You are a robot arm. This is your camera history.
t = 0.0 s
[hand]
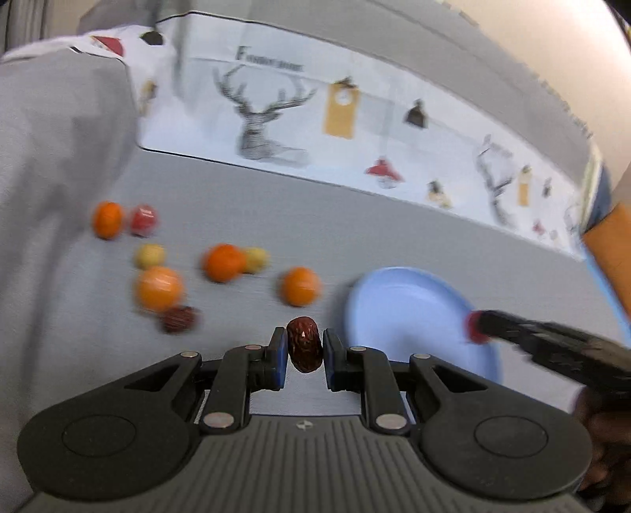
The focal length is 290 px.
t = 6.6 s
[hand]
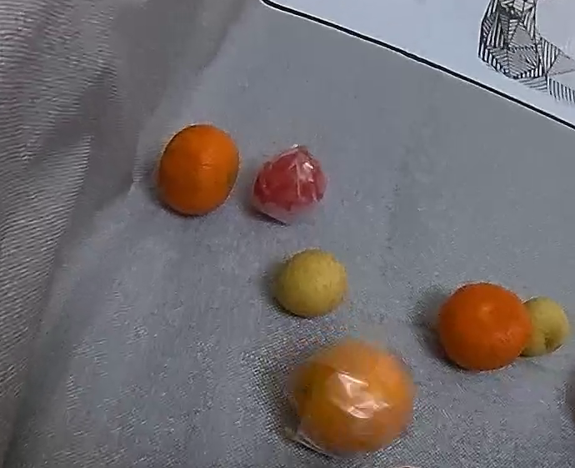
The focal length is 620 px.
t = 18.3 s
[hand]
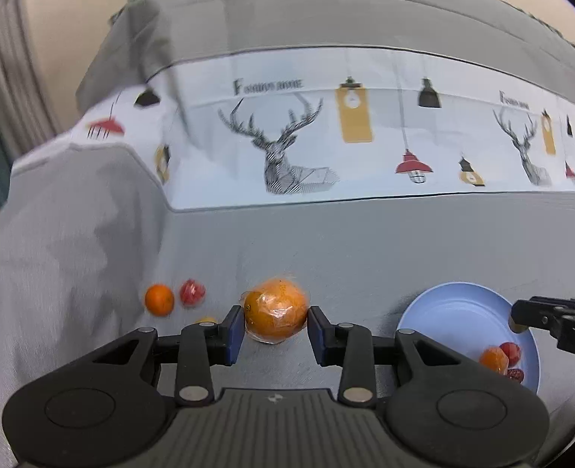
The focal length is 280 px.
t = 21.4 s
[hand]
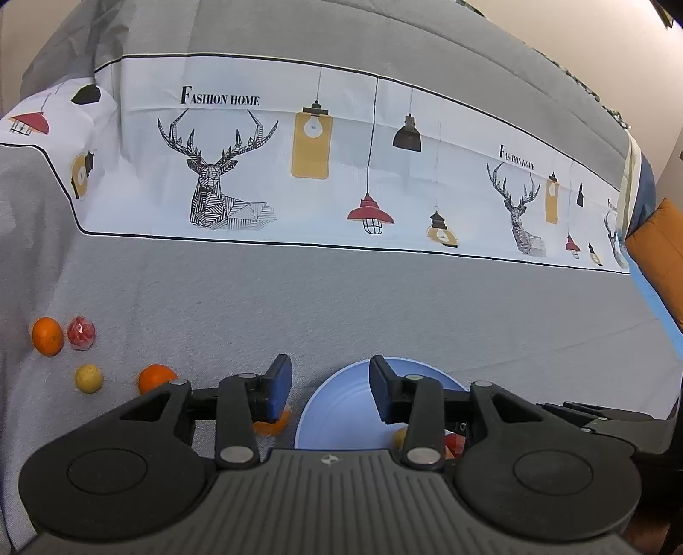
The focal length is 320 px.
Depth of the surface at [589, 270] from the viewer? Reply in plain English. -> The distance from the camera to the surface at [589, 270] is 657 mm.
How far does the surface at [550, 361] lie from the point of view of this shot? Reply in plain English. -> The z-distance from the camera to the surface at [550, 361] is 389 mm.
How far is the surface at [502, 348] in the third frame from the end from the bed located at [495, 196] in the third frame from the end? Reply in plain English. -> Measured in 3D, the distance from the surface at [502, 348] in the third frame from the end to the bed located at [495, 196] in the third frame from the end is 118 mm.
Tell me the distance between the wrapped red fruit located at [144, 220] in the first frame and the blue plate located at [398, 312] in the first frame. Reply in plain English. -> The vector from the wrapped red fruit located at [144, 220] in the first frame to the blue plate located at [398, 312] in the first frame has a length of 288 mm.
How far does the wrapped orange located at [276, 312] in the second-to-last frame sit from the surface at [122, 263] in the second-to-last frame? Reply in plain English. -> Taking depth into account, the surface at [122, 263] in the second-to-last frame and the wrapped orange located at [276, 312] in the second-to-last frame are 216 mm apart.
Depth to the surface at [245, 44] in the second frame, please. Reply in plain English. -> From the lens, the surface at [245, 44] in the second frame is about 348 mm away.
